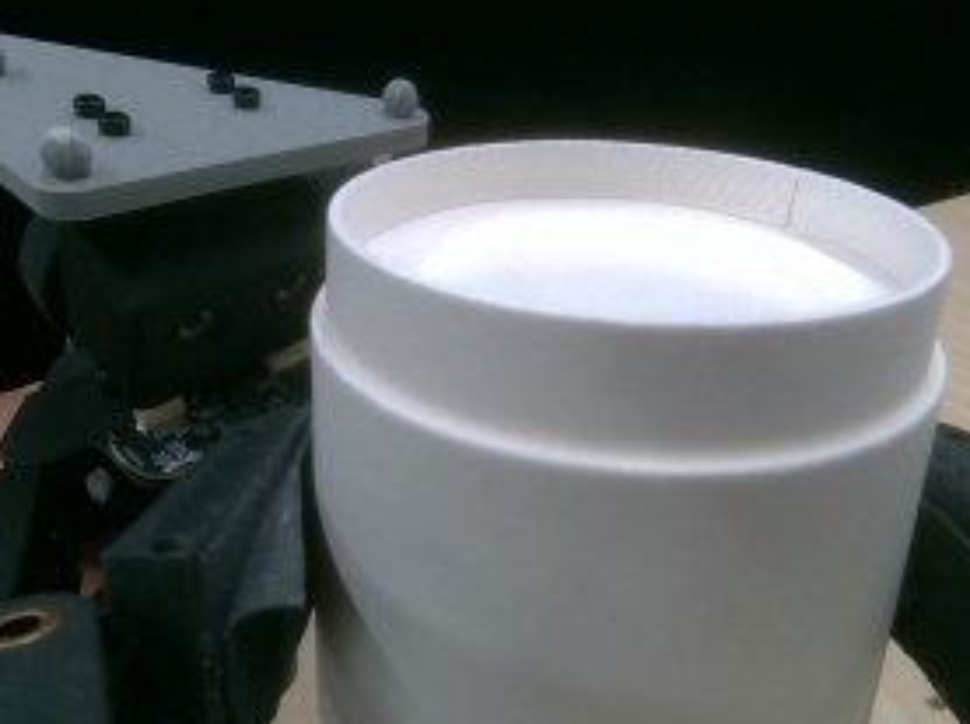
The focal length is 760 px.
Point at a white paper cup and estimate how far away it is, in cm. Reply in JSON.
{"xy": [628, 389], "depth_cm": 5.4}
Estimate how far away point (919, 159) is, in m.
0.994
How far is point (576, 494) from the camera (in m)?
0.057
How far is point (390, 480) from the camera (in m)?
0.063
